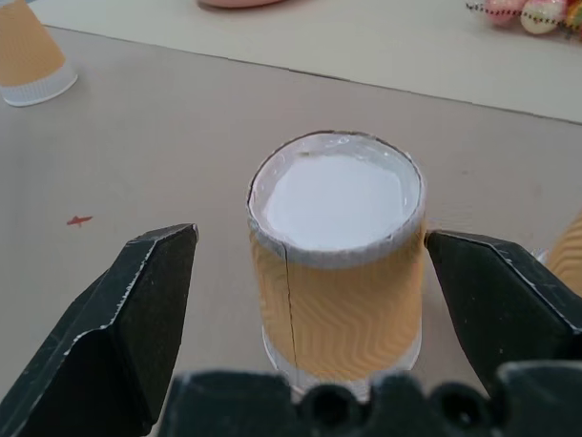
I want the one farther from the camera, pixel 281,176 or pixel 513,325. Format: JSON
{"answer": "pixel 281,176"}

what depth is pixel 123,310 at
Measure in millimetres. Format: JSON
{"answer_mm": 60}

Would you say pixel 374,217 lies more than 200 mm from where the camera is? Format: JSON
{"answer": false}

